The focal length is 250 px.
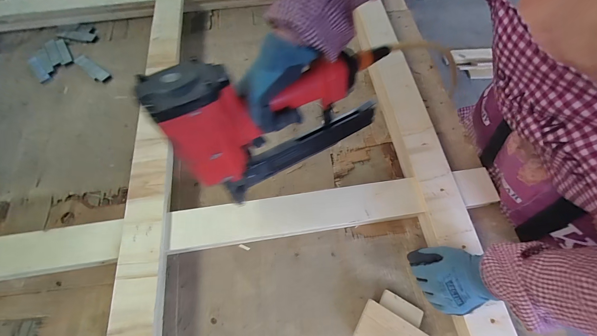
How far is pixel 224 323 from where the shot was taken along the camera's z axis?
17.60 inches

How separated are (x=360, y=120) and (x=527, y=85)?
0.250 metres

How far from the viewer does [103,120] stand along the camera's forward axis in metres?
0.629

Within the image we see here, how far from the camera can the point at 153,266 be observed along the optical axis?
432mm

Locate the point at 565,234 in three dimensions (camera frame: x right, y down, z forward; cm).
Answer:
(39.0, 9.7, 37.1)

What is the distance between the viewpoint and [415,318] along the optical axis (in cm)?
43.0

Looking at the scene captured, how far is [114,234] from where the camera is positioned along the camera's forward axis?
462mm

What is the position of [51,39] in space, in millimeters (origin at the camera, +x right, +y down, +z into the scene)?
(-704, -364, 725)

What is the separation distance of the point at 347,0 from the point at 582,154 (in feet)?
0.878

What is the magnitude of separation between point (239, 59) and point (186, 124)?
500 mm

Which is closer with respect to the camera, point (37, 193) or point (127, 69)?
point (37, 193)

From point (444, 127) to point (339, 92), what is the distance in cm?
39.1

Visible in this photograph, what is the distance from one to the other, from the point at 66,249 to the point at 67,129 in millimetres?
320

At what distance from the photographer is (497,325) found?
0.397 meters

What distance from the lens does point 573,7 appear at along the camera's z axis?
0.593 feet

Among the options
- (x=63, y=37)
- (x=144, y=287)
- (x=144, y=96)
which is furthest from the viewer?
(x=63, y=37)

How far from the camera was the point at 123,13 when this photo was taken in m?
0.752

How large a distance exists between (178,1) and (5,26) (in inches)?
21.04

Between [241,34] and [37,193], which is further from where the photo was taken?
[241,34]

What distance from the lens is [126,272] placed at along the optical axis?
42.7 centimetres

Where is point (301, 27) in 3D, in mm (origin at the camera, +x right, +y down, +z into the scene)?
(3, -146, 263)

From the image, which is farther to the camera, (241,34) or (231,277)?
(241,34)

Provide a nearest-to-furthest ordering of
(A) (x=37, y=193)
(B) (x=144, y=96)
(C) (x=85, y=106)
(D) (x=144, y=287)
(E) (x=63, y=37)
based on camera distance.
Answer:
1. (B) (x=144, y=96)
2. (D) (x=144, y=287)
3. (A) (x=37, y=193)
4. (C) (x=85, y=106)
5. (E) (x=63, y=37)
